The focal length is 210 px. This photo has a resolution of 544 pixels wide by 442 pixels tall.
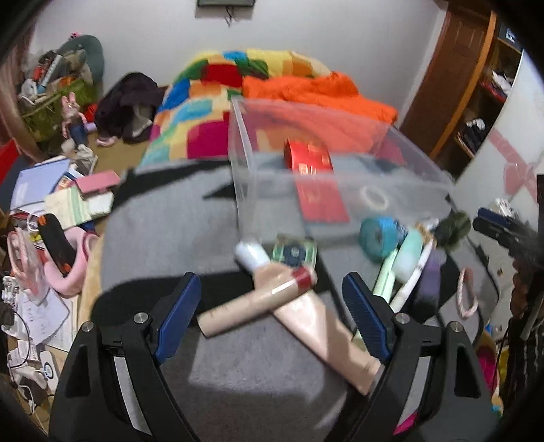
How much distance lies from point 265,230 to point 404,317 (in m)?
0.12

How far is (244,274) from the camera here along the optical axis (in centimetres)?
15.6

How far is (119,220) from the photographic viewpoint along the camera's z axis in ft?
0.56

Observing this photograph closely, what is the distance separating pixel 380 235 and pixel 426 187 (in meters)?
0.08

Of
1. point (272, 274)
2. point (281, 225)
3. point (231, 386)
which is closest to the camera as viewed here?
point (231, 386)

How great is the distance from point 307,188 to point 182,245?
10.7 cm

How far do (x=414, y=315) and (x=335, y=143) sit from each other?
10.03 inches

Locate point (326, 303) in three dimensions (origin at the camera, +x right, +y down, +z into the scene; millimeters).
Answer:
(42, 64, 149)

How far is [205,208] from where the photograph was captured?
0.18 meters

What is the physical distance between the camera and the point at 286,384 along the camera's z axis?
103mm

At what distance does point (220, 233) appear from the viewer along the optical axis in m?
0.17

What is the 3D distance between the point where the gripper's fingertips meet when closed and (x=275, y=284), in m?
0.01

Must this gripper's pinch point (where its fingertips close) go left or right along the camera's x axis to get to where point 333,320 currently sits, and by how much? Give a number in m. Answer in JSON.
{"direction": "right", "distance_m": 0.043}

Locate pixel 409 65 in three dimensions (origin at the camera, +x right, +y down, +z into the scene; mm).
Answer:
(1483, -1665, 1404)

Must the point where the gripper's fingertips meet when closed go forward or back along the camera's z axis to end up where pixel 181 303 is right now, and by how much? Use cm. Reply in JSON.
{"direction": "back", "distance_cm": 5.2}

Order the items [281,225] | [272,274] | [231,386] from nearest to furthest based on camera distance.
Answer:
1. [231,386]
2. [272,274]
3. [281,225]

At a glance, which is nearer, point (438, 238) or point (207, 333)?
point (207, 333)

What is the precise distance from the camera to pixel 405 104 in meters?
1.85

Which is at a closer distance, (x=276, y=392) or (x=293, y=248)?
(x=276, y=392)

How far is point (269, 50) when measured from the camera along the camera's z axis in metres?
1.25

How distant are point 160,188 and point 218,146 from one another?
8.72 inches

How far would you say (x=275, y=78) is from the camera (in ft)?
1.87

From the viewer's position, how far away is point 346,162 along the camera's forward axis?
1.007 ft

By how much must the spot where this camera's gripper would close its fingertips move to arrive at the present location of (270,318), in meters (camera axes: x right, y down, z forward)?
(-0.001, 0.034, 0.004)

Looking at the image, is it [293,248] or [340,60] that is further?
[340,60]

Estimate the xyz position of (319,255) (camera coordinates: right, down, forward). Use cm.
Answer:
(4.2, 3.2, 18.0)

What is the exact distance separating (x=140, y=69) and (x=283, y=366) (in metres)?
1.86
